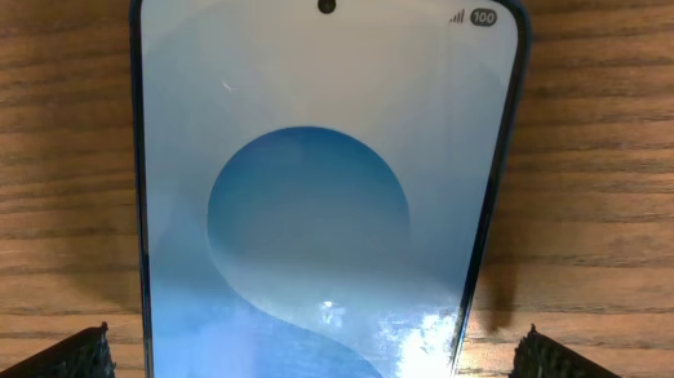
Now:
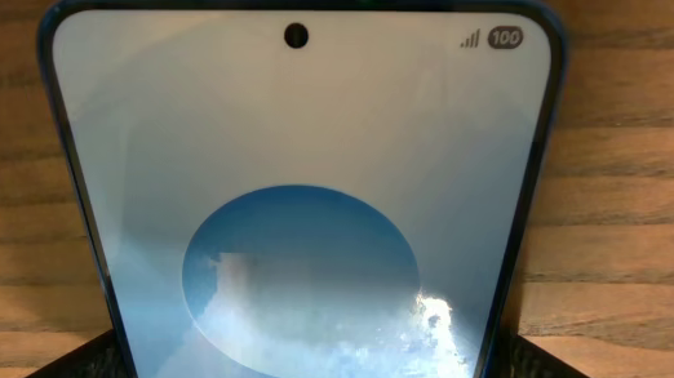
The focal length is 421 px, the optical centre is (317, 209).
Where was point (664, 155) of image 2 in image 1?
[601, 332]
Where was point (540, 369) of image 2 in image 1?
on the gripper
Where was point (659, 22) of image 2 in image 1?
[583, 250]
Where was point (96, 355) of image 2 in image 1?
on the gripper
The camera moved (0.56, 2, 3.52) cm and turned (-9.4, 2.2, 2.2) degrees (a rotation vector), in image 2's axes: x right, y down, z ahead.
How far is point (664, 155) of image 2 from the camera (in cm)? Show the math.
Match in image 1: (601, 332)
Lens distortion: small
Without the rotation = (601, 332) rotated by (9.4, -2.2, -2.2) degrees = (573, 248)
Disparity in y = 248 - 155 = 93 px
Pixels from centre = 248 - 209 = 39 px
Depth = (focal length · move down - pixels from centre · move ahead) / disparity = (421 · 2 - 39 · 3.52) / 93 = (842 - 137.28) / 93 = 704.72 / 93 = 7.6 cm
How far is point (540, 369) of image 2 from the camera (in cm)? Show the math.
Match in image 1: it moves with the camera, so can't triangulate
Depth ≈ 8.0 cm
